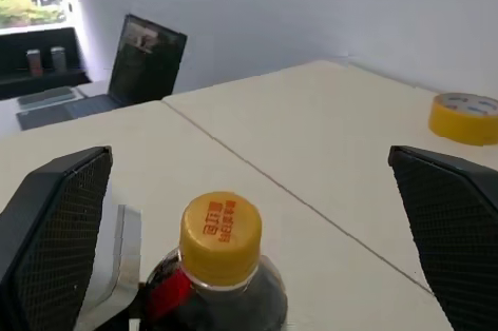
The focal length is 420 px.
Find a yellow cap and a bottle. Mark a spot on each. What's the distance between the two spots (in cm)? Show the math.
Yellow cap: pixel (221, 225), depth ≈ 14.8 cm
Bottle: pixel (214, 304), depth ≈ 15.3 cm
Difference in the image plane ≈ 3.1 cm
Depth difference = 15.3 - 14.8 = 0.5 cm
Straight-line distance = sqrt(difference in the image plane^2 + depth difference^2) = sqrt(3.1^2 + 0.5^2) = 3.1 cm
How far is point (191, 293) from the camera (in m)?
0.15
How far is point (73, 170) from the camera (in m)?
0.08
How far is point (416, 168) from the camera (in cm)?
9.3
